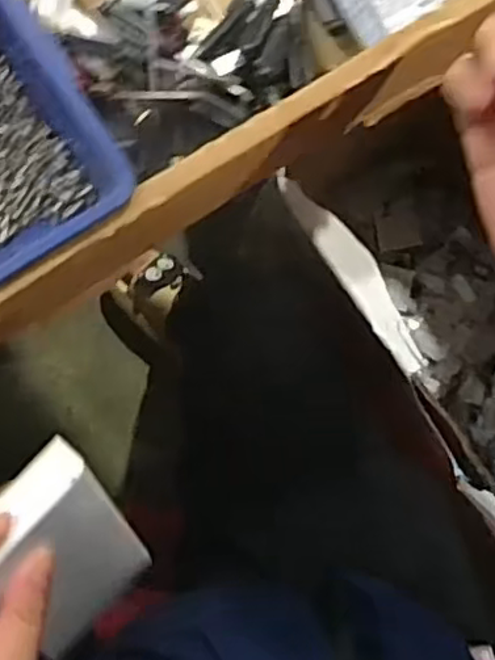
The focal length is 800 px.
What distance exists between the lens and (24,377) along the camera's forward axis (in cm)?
108.4

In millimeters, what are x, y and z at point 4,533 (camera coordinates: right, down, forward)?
(-104, 85, 341)

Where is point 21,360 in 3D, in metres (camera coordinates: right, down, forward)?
(-0.315, 0.041, 1.091)

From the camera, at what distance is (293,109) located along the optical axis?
336 millimetres

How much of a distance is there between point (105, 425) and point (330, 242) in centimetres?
47.4

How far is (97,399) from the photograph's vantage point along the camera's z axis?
1.108 m

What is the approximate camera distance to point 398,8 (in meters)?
0.381

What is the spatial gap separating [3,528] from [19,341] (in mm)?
786

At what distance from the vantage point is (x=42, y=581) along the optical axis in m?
0.350

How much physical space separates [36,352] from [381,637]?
29.06 inches

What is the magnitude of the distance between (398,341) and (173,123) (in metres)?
0.455

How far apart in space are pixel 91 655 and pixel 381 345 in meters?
0.418

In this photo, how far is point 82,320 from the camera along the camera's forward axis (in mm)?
1121

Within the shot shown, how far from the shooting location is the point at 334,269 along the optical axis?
771 mm

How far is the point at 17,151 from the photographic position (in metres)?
0.361

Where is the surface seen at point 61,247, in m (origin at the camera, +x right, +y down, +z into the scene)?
(-0.078, -0.035, 0.324)

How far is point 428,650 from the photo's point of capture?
0.489 m

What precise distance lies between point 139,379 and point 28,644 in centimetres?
78.9
